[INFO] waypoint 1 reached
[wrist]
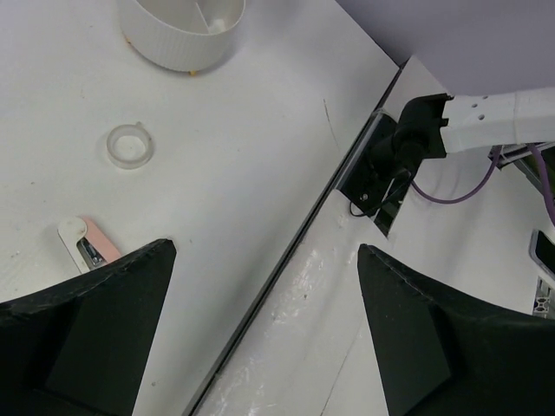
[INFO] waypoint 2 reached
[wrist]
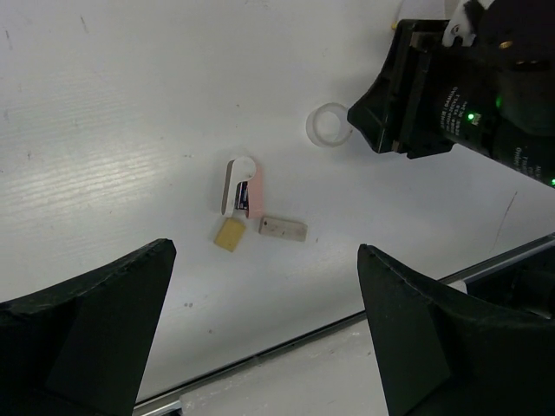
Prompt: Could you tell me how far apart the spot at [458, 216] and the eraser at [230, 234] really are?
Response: 0.33 m

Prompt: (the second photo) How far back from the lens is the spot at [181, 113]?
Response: 0.35 m

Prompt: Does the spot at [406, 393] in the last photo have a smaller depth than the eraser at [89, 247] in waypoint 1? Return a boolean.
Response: true

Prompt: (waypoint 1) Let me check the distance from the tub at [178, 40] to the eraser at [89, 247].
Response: 0.25 m

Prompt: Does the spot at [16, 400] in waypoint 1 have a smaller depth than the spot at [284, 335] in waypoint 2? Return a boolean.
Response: true

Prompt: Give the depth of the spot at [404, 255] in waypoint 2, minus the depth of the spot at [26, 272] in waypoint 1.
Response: 0.12 m

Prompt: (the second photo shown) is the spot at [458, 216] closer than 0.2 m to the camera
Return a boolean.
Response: false

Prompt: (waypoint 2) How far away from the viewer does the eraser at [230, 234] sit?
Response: 0.37 m

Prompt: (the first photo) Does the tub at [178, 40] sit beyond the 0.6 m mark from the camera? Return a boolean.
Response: false

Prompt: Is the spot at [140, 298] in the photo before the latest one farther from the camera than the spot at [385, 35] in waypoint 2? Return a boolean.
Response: false

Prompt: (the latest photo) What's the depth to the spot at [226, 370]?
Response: 0.39 m

